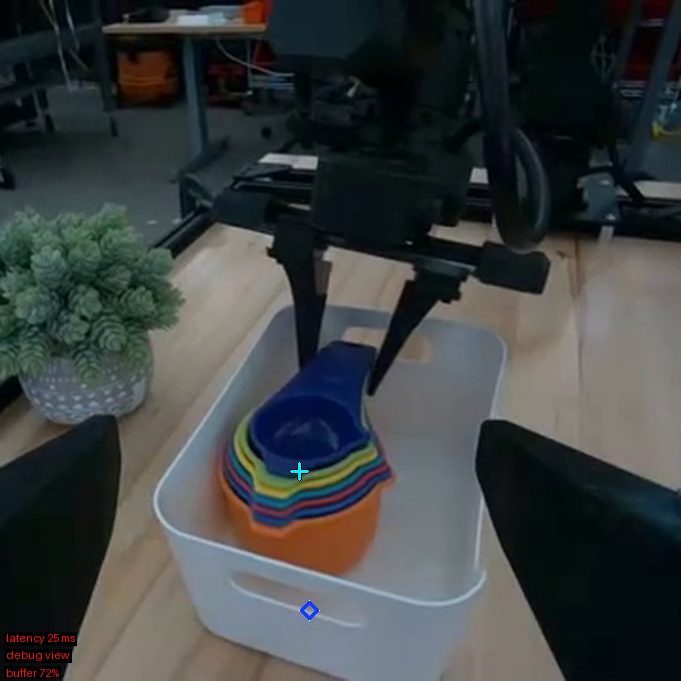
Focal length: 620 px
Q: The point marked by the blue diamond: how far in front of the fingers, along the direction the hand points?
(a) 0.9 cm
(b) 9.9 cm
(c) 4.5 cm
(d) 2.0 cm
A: (b) 9.9 cm
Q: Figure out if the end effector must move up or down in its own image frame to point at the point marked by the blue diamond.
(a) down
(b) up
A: (a) down
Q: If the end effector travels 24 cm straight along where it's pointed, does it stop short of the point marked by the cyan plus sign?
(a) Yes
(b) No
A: (b) No
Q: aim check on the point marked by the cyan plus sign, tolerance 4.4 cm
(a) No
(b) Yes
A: (a) No
